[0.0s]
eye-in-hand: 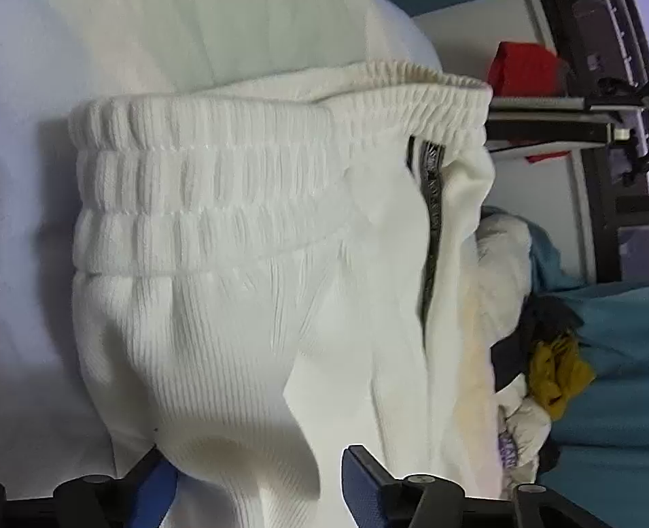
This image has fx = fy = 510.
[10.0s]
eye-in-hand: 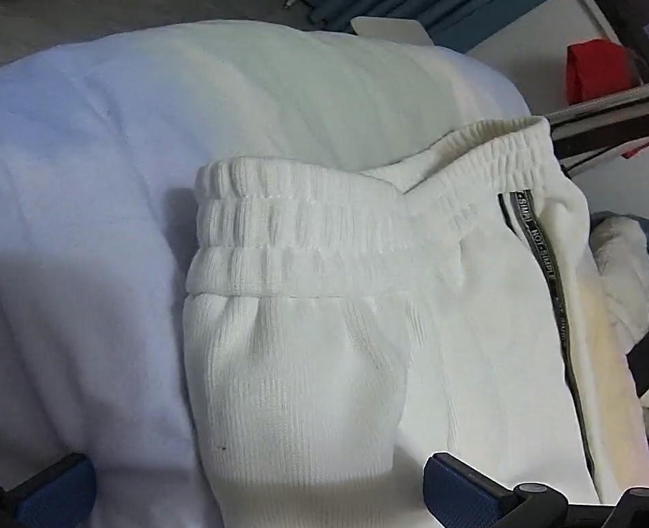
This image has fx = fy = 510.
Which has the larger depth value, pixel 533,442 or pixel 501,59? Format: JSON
{"value": "pixel 501,59"}
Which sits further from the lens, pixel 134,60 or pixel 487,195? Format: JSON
{"value": "pixel 487,195"}
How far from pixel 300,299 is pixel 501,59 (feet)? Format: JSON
{"value_ft": 6.0}
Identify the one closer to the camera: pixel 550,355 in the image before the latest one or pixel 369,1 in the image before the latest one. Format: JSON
{"value": "pixel 369,1 in the image before the latest one"}
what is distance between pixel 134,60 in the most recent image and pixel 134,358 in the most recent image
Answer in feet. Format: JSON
{"value_ft": 0.5}
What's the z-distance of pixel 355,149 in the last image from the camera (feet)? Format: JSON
{"value_ft": 1.1}
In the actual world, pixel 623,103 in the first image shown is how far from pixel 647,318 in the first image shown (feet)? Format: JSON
{"value_ft": 2.4}
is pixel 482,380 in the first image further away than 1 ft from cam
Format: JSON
{"value": true}
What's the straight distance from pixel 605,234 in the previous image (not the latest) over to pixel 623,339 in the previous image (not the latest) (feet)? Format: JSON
{"value_ft": 1.2}
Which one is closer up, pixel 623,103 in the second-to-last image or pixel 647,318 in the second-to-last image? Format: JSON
{"value": "pixel 623,103 in the second-to-last image"}
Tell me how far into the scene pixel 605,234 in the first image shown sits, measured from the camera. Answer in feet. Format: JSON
{"value_ft": 5.5}
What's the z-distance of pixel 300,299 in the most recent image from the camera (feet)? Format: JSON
{"value_ft": 0.6}
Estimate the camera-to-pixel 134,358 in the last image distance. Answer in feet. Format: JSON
{"value_ft": 0.5}
